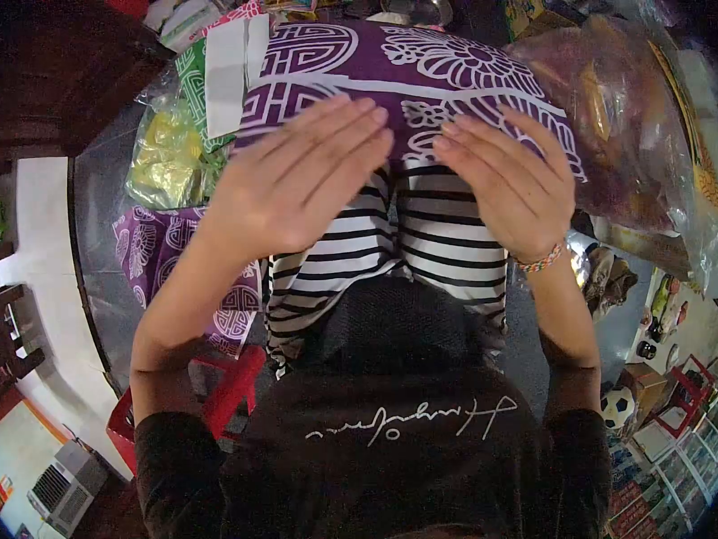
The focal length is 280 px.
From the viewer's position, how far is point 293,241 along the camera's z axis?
0.465ft

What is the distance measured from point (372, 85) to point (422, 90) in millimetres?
39

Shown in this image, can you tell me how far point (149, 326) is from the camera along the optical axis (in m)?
0.20

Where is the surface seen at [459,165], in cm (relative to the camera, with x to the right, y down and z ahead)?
(6.2, -6.4, 15.5)

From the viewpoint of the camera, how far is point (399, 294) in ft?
1.08

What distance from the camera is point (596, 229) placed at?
0.65 meters

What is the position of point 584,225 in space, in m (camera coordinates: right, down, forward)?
(0.730, -0.147, 0.667)

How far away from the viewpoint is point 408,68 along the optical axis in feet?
0.62

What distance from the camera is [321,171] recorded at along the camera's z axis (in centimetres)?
14.0

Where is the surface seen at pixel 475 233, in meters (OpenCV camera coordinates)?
(0.113, -0.036, 0.250)

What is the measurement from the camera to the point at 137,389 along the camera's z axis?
7.55 inches

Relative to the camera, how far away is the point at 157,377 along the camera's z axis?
0.655ft

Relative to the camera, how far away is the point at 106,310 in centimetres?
78.2
